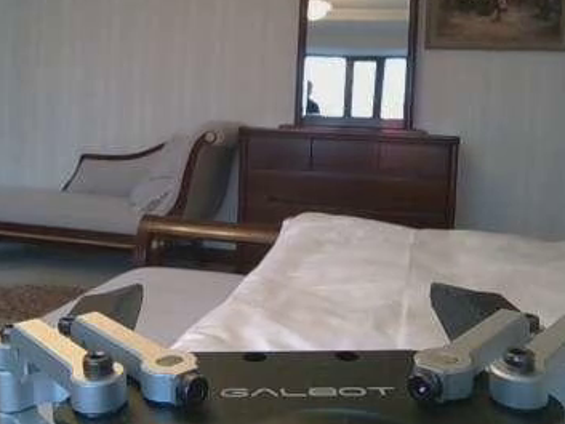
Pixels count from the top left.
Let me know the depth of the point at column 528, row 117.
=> 3.57 m.
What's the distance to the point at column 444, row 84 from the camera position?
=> 3.62 m.
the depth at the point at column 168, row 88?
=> 3.90 m.
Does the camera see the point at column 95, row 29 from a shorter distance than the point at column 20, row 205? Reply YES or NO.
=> NO.
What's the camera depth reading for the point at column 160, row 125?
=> 3.94 m.
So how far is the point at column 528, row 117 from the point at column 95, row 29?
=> 2.69 m.
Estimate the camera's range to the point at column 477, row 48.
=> 3.56 m.
